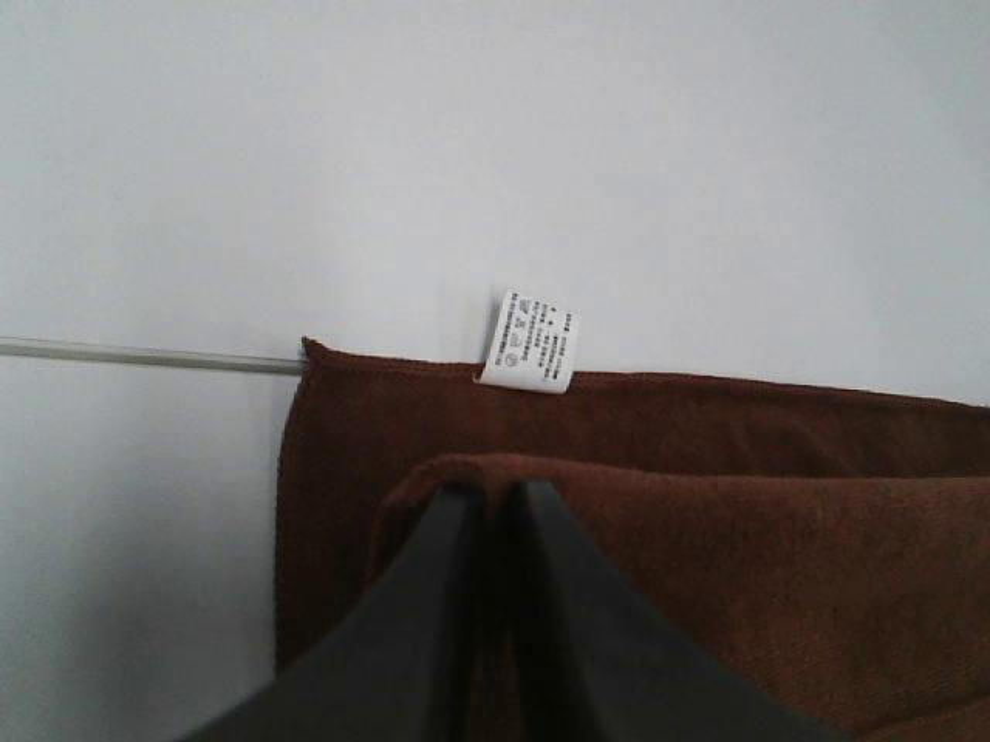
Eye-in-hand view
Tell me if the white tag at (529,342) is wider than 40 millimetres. no
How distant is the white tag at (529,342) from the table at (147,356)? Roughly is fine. 10 centimetres
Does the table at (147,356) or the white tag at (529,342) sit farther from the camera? the white tag
